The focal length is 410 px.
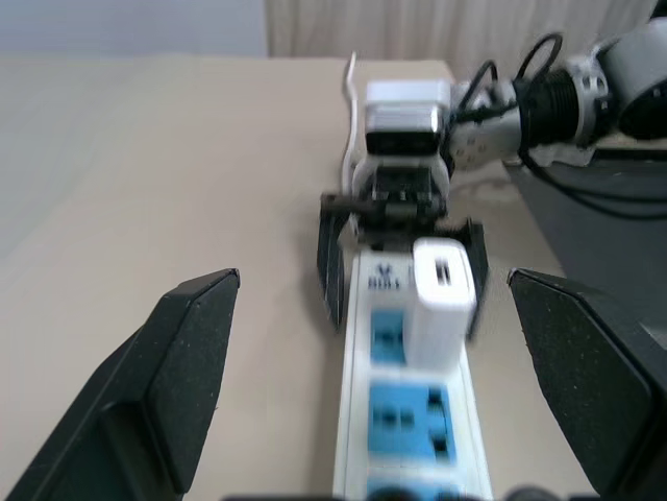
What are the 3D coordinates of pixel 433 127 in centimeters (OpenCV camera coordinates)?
(5.3, -6.7, 22.0)

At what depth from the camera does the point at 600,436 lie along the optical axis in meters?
0.07

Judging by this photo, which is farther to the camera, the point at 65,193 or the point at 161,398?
the point at 65,193

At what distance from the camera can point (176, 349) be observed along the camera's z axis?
0.222 ft

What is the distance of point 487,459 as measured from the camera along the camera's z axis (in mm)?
194

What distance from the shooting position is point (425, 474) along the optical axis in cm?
15.2

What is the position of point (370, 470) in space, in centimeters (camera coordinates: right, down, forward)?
(1.4, 8.1, 15.3)

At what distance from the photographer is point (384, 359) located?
18.9 cm

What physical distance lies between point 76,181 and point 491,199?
0.37m

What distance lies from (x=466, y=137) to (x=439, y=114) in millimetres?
96

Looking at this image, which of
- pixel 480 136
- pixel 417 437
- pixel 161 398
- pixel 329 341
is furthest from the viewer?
pixel 480 136

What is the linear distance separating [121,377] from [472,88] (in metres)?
0.30

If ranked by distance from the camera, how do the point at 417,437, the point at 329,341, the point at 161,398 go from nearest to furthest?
the point at 161,398
the point at 417,437
the point at 329,341

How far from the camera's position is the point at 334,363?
0.754 ft

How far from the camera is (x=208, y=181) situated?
374mm

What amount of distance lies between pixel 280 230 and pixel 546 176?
245 mm

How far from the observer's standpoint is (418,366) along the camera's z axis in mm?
184

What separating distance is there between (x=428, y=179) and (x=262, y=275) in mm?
127

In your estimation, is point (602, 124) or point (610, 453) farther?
point (602, 124)

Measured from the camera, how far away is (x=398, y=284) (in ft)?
0.74

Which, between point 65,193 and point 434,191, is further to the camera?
point 65,193

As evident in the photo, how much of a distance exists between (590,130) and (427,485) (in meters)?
0.27

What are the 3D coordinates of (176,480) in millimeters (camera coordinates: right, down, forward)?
(-26, 38, 68)
